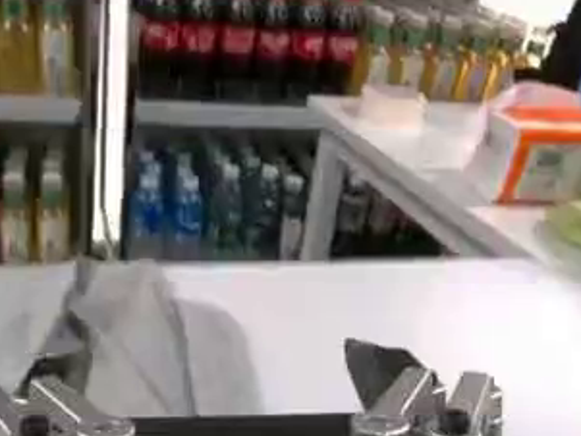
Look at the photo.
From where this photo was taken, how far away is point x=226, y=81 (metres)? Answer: 1.2
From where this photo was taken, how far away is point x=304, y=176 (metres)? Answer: 1.4
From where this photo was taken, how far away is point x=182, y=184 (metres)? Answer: 1.2
